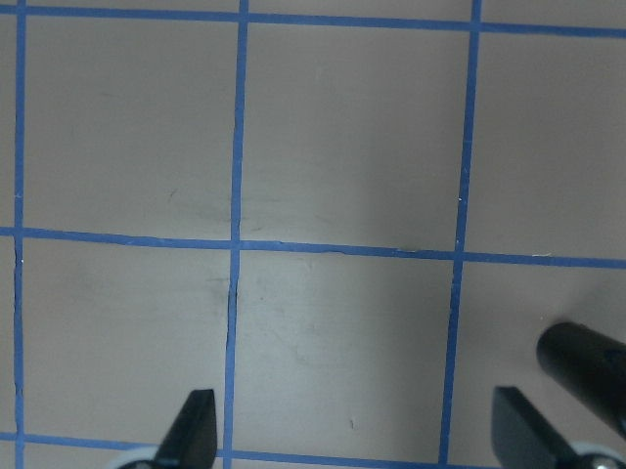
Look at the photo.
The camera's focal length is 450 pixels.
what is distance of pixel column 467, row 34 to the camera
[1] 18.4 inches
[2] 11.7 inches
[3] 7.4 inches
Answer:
1
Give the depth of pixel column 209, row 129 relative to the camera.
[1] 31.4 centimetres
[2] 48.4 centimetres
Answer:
2
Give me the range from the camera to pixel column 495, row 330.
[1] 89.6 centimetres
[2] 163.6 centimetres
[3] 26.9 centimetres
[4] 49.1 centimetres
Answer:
4
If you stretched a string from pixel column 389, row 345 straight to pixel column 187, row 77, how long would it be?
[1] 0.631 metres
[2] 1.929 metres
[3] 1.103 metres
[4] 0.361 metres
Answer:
4
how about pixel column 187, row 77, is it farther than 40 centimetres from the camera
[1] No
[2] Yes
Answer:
2
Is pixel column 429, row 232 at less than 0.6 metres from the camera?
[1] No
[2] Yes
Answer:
2
